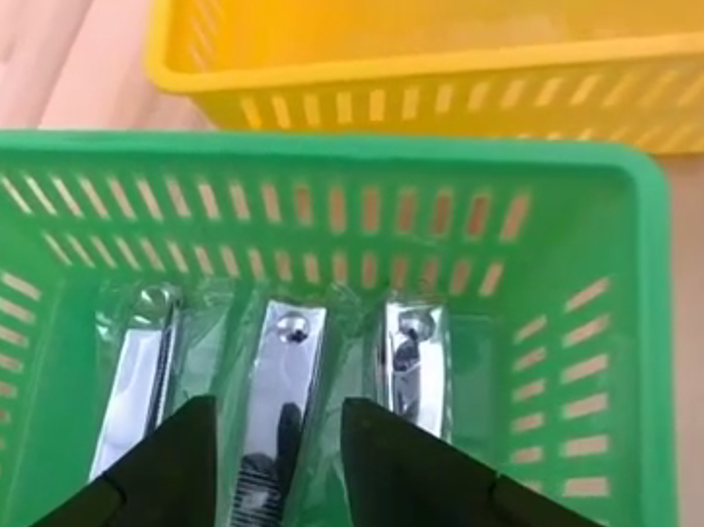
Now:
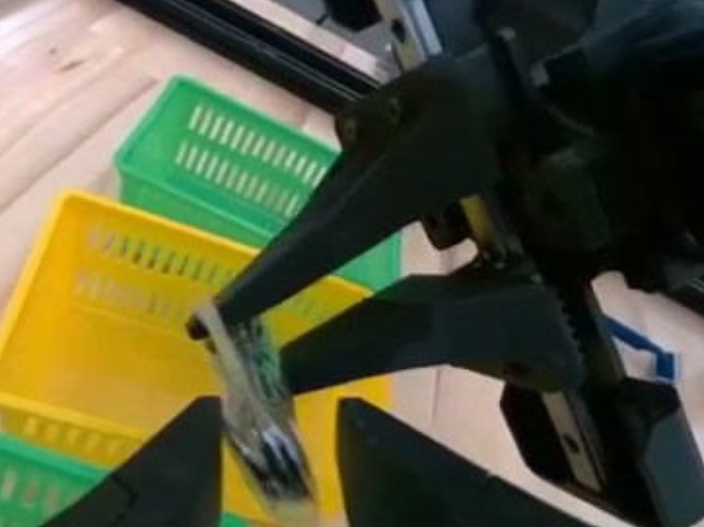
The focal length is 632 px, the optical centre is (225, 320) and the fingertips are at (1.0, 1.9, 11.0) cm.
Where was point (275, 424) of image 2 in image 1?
out of view
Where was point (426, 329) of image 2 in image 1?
out of view
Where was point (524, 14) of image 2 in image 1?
out of view
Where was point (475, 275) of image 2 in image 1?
out of view
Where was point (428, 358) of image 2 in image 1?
out of view
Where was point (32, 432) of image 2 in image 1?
[256, 117]
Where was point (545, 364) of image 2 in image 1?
out of view
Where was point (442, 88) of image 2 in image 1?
out of view
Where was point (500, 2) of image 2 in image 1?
out of view
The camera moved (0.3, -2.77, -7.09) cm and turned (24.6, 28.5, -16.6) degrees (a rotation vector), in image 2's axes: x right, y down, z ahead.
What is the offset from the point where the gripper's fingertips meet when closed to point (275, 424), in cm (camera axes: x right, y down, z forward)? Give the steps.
Same point in image 1: out of view, so can't triangulate
Depth ≈ 12.8 cm
Right of the camera = (x - centre x) * depth / focal length = (275 - 225) * 12.8 / 632 = 1.0 cm
Down from the camera = (y - centre y) * depth / focal length = (424 - 320) * 12.8 / 632 = 2.1 cm
From the fingertips = (right, down, depth) - fingertips = (1.0, 2.1, 12.8) - (1.0, 1.9, 11.0) = (0.0, 0.2, 1.8) cm
Would the fingertips close on that exact spot? no
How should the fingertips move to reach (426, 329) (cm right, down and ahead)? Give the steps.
Same point in image 1: out of view, so can't triangulate
Depth ≈ 14.9 cm
Right of the camera = (x - centre x) * depth / focal length = (426 - 225) * 14.9 / 632 = 4.7 cm
Down from the camera = (y - centre y) * depth / focal length = (329 - 320) * 14.9 / 632 = 0.2 cm
From the fingertips = (right, down, depth) - fingertips = (4.7, 0.2, 14.9) - (1.0, 1.9, 11.0) = (3.7, -1.7, 3.9) cm
Would the fingertips close on that exact spot? no
